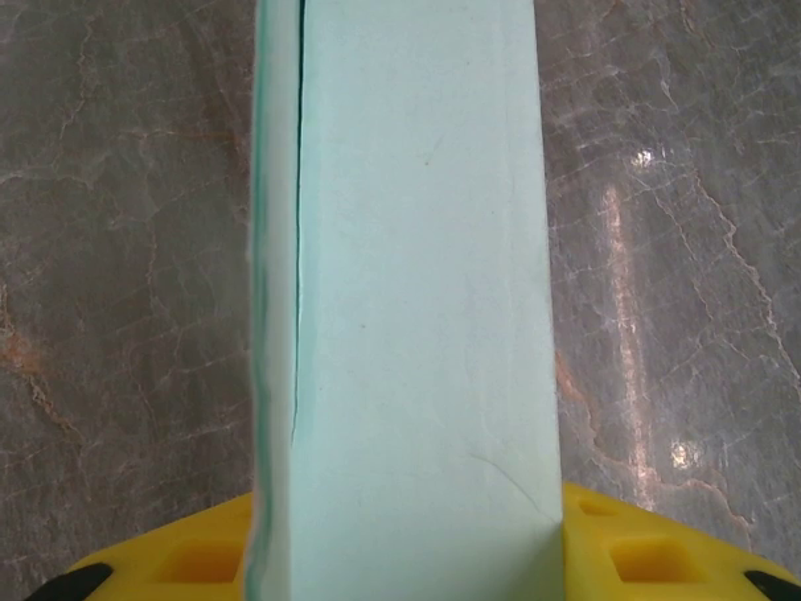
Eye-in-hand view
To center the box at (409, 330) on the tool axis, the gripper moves 2 millimetres to the left and 37 millimetres up.
